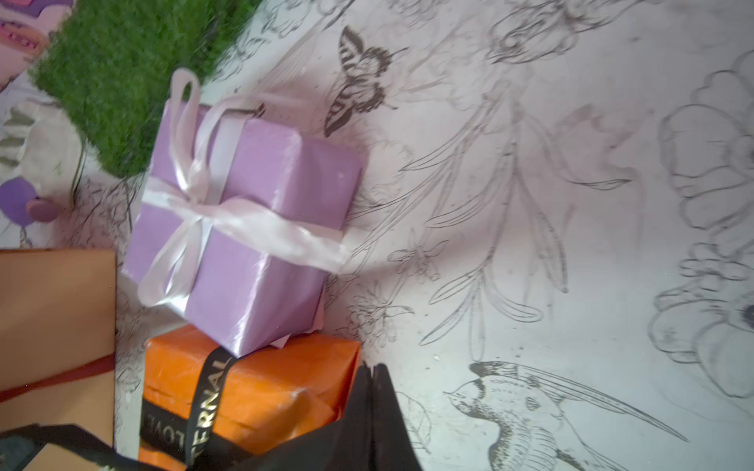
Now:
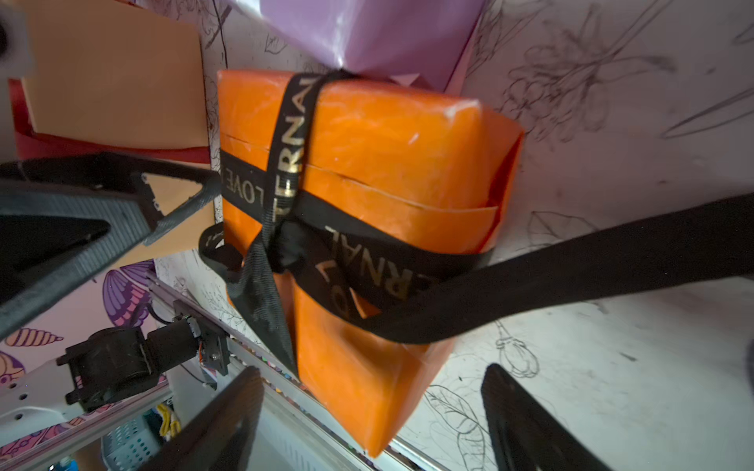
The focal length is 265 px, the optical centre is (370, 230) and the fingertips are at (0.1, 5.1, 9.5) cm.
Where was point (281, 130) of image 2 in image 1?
[200, 398]
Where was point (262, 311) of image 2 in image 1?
out of view
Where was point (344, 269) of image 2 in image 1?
out of view
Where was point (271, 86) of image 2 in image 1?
[192, 361]
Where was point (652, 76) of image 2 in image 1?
[407, 315]
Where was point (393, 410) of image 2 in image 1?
out of view
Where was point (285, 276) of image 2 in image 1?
out of view
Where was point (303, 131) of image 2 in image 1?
[216, 401]
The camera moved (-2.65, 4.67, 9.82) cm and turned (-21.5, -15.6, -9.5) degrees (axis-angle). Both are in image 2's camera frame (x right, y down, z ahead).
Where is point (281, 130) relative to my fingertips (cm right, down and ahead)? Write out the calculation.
Match in image 1: (200, 398)
Lens distortion: small, but non-square pixels can throw off triangulation
Depth ~ 9.8 cm
Right of the camera ~ -3.3 cm
Down from the camera ~ -3.5 cm
Offset = (right, down, depth) - fingertips = (-3.3, -3.5, 9.8) - (0.1, 5.1, 9.5) = (-3.4, -8.6, 0.3) cm
Between the fingers? no
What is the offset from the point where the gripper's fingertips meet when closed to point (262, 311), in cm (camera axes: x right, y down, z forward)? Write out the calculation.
Match in image 1: out of view, so can't triangulate
Depth ~ 12.5 cm
Right of the camera ~ -5.1 cm
Down from the camera ~ 3.5 cm
Offset = (right, down, depth) - fingertips = (-5.1, 3.5, 12.5) - (0.1, 5.1, 9.5) = (-5.2, -1.6, 3.0) cm
Between the fingers? no
